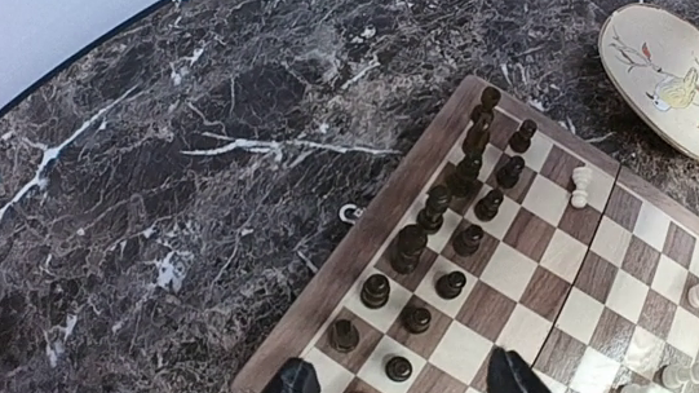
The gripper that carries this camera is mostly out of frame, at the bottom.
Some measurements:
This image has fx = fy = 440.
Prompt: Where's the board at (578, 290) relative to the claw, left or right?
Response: Right

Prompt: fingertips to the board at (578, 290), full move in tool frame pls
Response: 12.0 centimetres right; 11.3 centimetres down; 14.2 centimetres forward

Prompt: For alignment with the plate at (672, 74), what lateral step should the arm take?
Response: 29.0 centimetres right

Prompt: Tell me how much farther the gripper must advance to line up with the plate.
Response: ~33.5 centimetres

